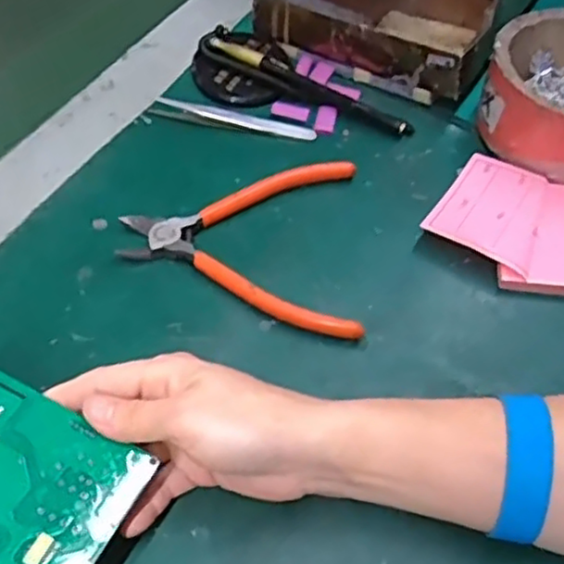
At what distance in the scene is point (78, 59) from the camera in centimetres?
60.2

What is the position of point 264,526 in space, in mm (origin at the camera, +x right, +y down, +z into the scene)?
(-8, 112, 307)

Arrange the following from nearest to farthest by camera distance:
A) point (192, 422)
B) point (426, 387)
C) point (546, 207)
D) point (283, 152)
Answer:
point (192, 422) → point (426, 387) → point (546, 207) → point (283, 152)

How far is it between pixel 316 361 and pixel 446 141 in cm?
19.8

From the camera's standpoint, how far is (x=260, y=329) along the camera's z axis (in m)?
0.379

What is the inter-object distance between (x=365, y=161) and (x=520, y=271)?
13.0cm

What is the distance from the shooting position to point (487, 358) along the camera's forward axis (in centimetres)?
36.5

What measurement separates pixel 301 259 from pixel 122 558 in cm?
19.4

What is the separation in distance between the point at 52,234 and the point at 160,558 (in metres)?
0.205

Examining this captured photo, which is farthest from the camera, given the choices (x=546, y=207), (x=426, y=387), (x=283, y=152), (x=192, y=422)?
(x=283, y=152)

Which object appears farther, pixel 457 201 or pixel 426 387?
pixel 457 201

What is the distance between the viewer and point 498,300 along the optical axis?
1.278ft

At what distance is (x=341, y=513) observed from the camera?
0.307 m

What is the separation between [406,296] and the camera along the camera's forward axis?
0.391 meters

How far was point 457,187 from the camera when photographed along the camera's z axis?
436 mm

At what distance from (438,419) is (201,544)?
0.401 ft

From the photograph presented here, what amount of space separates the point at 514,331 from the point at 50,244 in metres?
0.269

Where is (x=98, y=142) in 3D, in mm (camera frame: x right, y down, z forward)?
(-116, -87, 467)

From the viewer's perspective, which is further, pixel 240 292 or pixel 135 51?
pixel 135 51

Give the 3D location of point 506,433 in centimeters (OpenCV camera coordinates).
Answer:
(9.3, 6.3, 27.3)

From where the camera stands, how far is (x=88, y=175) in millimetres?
446

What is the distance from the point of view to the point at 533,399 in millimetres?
285

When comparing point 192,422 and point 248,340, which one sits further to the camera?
point 248,340
